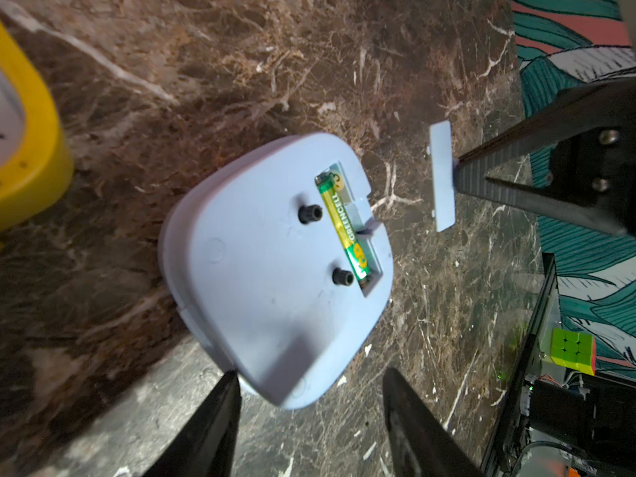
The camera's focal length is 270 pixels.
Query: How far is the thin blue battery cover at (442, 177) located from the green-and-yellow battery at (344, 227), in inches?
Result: About 2.9 inches.
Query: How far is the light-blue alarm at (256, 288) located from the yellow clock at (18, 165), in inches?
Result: About 2.4 inches.
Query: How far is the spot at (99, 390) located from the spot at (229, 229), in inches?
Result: About 2.9 inches.
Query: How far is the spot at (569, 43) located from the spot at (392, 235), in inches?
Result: About 19.7 inches.
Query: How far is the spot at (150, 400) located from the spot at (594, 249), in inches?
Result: About 29.7 inches.
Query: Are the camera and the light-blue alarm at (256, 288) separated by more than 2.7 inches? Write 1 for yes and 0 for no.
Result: 1
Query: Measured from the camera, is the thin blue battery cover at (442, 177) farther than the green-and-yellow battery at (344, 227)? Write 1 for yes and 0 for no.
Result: 1
